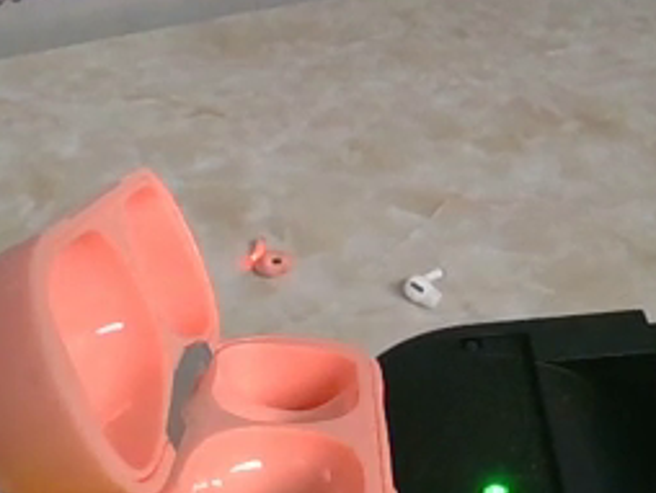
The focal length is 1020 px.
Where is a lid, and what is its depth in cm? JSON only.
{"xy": [63, 427], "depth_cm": 7.0}
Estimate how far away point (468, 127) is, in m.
0.707
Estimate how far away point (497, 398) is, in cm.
20.2
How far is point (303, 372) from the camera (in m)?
0.110
